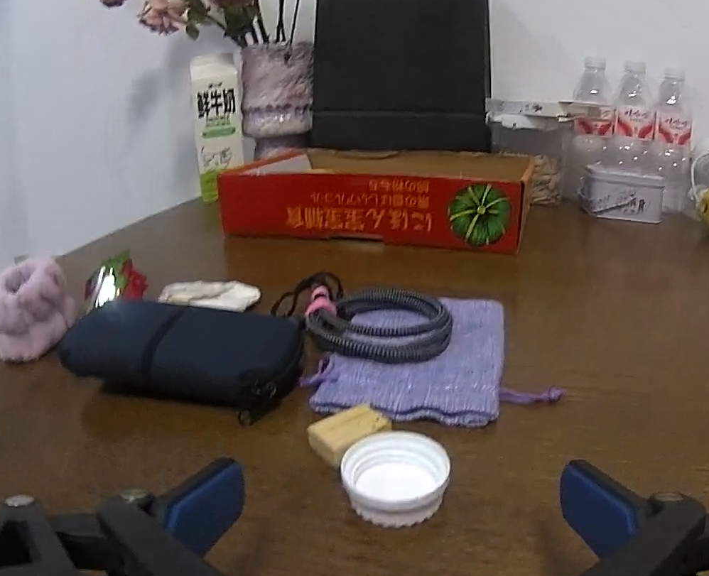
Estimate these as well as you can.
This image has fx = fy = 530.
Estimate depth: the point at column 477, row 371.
In camera coordinates, the point at column 477, row 371 has a depth of 27.2 cm.
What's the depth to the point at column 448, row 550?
In camera coordinates, the point at column 448, row 550 has a depth of 17.0 cm.
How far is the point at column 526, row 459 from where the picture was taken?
The scene depth at the point at column 526, row 459 is 21.4 cm.
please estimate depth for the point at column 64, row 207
From the viewpoint of this photo, the point at column 64, row 207 is 114.8 cm away.
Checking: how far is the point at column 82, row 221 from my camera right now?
The point at column 82, row 221 lies at roughly 114.4 cm from the camera.
